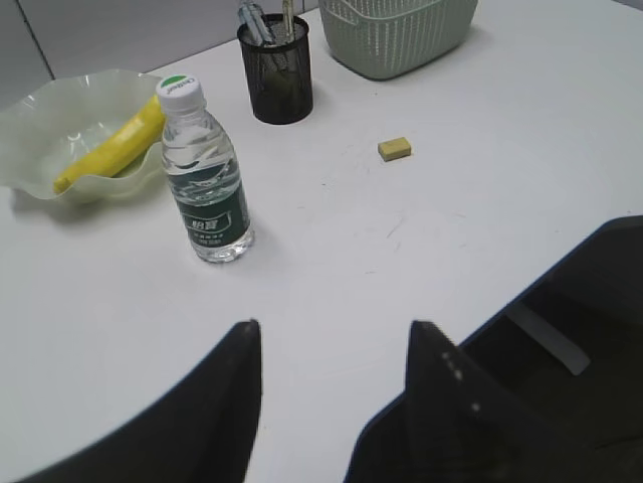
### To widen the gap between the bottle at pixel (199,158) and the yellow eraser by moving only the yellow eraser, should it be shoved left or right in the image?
Right

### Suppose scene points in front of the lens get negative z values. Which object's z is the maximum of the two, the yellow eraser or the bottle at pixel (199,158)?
The bottle

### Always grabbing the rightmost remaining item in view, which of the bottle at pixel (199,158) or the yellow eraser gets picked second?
The bottle

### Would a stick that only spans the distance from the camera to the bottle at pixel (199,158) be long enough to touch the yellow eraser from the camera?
No

